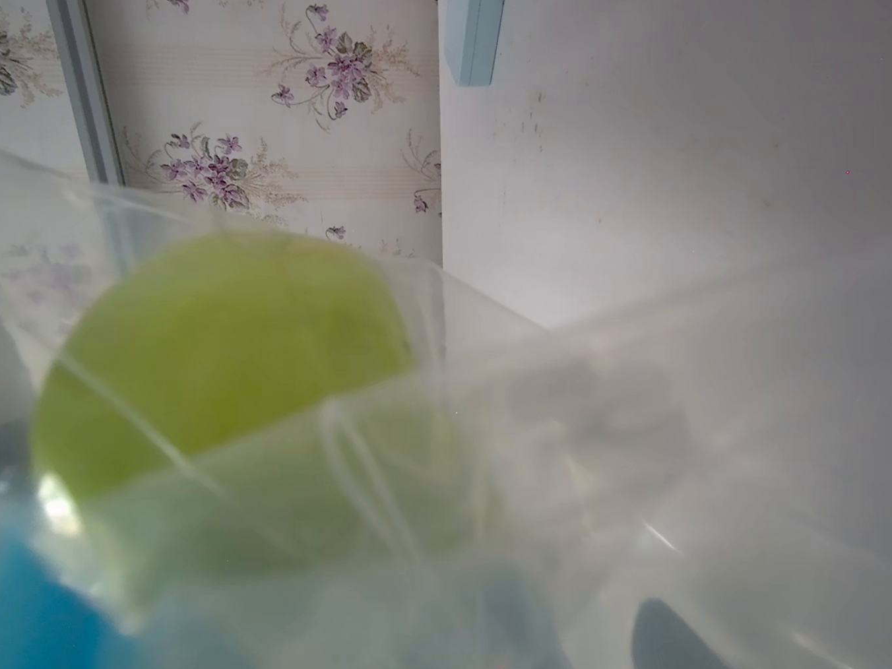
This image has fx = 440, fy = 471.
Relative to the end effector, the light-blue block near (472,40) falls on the right.
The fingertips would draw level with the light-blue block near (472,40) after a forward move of 321 mm.
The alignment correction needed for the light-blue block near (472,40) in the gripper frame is 25 mm to the right and 144 mm up.
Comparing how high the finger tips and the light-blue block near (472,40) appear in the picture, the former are lower.
